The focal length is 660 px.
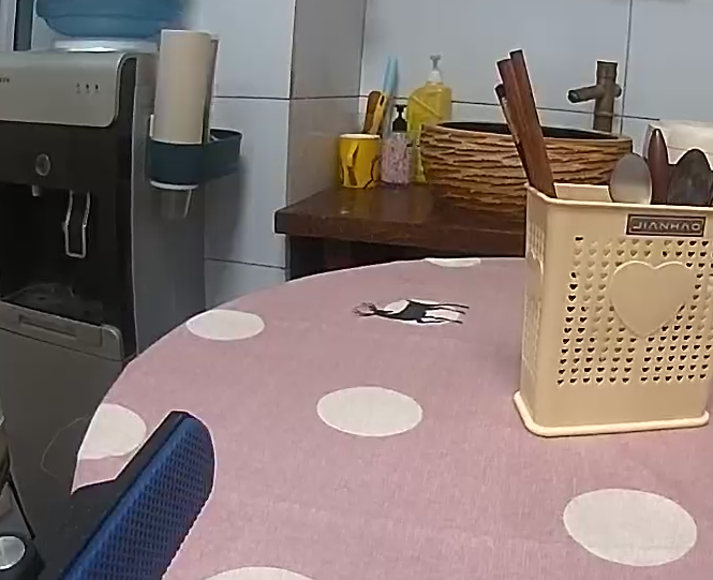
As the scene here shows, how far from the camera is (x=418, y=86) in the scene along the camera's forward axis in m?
1.409

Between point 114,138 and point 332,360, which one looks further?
point 114,138

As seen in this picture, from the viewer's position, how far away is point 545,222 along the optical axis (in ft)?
1.215

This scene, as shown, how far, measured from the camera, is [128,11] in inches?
36.76

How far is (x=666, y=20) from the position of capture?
121.4 centimetres

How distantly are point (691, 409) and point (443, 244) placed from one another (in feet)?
2.109

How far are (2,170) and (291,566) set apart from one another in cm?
92.5

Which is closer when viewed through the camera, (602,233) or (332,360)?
(602,233)

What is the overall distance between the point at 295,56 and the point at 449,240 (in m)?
0.417

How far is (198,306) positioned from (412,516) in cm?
96.1

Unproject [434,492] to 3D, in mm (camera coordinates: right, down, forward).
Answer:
(40, 112, 351)

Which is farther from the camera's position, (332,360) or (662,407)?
(332,360)

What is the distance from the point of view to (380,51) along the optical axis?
1.411 meters

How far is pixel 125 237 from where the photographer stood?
952mm

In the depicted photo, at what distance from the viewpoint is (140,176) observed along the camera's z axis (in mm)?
954

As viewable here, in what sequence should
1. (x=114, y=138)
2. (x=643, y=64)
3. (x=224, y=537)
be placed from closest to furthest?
(x=224, y=537)
(x=114, y=138)
(x=643, y=64)

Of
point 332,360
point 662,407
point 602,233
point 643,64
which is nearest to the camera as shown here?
point 602,233

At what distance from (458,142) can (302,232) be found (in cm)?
29.2

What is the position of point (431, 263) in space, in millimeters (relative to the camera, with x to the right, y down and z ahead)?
(91, -33, 799)

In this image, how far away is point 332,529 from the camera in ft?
1.050

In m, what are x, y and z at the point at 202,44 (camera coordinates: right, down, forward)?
(-0.234, -0.345, 0.889)

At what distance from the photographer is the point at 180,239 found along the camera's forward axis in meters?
1.111

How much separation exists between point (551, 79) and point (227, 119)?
0.696 metres
